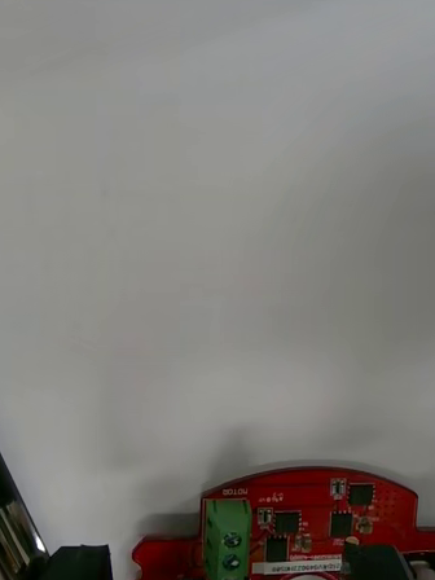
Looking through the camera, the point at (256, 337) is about 114 mm away.
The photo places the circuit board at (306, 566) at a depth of 121 mm.
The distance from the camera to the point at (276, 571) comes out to 120 mm.
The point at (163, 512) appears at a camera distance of 121 mm.
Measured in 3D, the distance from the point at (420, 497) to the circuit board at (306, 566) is 34 mm.
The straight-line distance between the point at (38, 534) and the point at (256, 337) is 71 mm.
